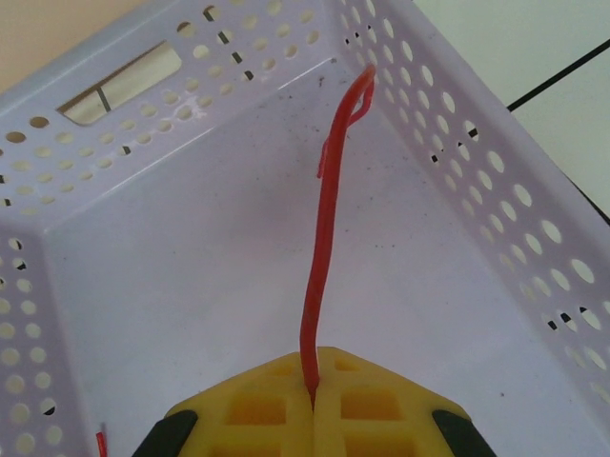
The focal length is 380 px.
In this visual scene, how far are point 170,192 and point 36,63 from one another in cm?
14.1

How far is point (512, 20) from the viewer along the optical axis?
21.9 cm

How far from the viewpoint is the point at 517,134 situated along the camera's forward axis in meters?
0.12

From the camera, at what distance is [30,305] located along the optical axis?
0.22m

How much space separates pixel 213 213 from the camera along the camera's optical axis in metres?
0.23

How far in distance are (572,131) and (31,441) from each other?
314 mm

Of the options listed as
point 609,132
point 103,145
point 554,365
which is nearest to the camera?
point 554,365

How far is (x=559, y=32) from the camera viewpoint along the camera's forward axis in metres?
0.21

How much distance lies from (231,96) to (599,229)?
19.8cm

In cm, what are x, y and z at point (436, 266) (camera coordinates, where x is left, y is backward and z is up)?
(-6.6, -18.9, -1.7)

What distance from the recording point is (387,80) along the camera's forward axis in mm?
194

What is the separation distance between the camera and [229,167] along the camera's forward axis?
0.23m

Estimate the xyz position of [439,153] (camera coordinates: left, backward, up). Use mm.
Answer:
(-65, -180, 38)

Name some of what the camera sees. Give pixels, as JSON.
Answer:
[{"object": "red strand", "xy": [319, 286]}]

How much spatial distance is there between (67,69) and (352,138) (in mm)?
148

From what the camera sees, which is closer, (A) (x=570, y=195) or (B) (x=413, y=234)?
(A) (x=570, y=195)

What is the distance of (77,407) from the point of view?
8.35 inches

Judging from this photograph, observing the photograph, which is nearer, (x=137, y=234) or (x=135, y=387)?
(x=135, y=387)
